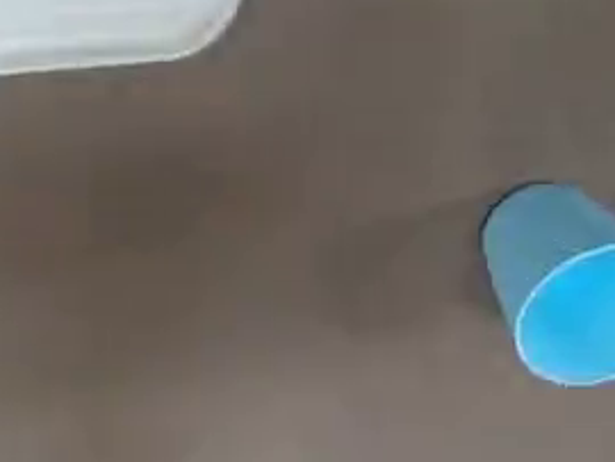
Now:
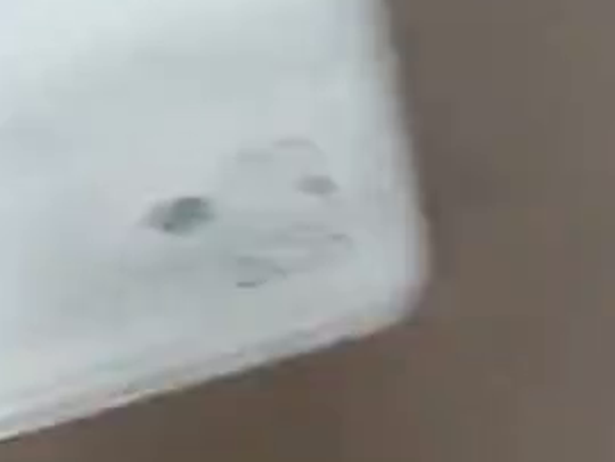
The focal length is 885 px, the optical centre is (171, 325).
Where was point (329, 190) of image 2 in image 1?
out of view
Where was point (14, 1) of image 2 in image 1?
out of view
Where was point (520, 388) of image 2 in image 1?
[330, 165]
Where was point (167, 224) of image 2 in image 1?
out of view
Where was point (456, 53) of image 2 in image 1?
out of view
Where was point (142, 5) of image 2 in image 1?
out of view
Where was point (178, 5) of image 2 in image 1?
out of view
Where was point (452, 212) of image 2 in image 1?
out of view
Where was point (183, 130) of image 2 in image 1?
out of view
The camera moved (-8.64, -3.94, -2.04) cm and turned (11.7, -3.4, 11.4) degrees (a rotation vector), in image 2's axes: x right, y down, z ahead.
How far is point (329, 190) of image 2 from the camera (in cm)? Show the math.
Match in image 1: out of view, so can't triangulate
Depth ≈ 41.0 cm
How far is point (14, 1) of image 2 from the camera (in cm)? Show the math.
Match in image 1: out of view, so can't triangulate
Depth ≈ 36.9 cm
